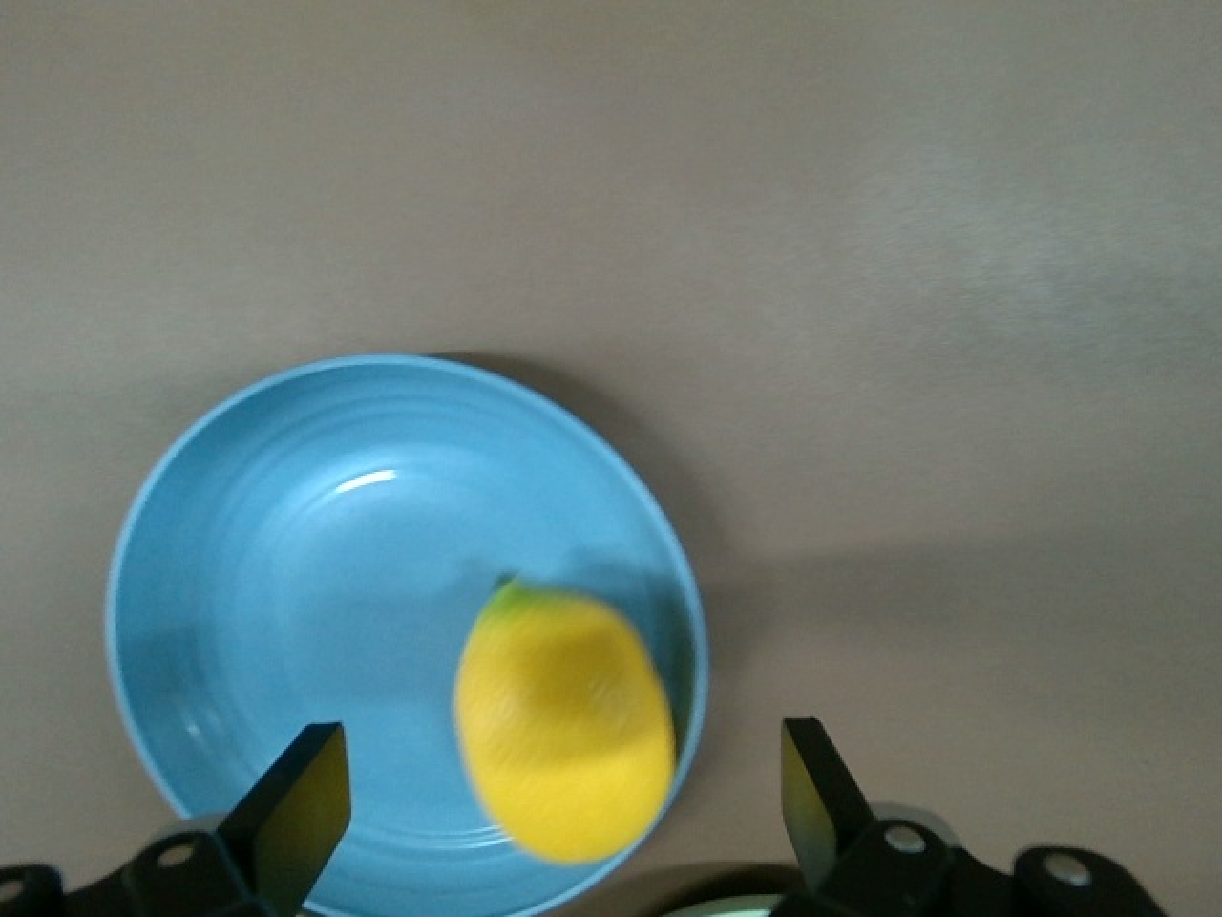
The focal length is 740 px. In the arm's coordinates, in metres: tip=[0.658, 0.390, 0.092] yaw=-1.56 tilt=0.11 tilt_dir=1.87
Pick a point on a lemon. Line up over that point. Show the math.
Lemon: pixel (566, 723)
Going straight down, the gripper lands at: (599, 630)
Error right in the image ≈ -0.008 m
Error up in the image ≈ -0.023 m
Image right, in the arm's axes = (cos(yaw), sin(yaw)) = (cos(-1.56), sin(-1.56)) = (0.011, -1.000)
Image up, in the arm's axes = (-sin(yaw), cos(yaw)) = (1.000, 0.011)
Move = error right * image right + error up * image up = -0.008 * (0.011, -1.000) + (-0.023) * (1.000, 0.011) = (-0.023, 0.008) m
Target = tip + move = (0.658, 0.390) + (-0.023, 0.008) = (0.635, 0.398) m
Length of the move = sqrt((-0.023)^2 + 0.008^2) = 0.024 m
Lined up to begin with (within 0.02 m)? 0.024 >= 0.02, so no
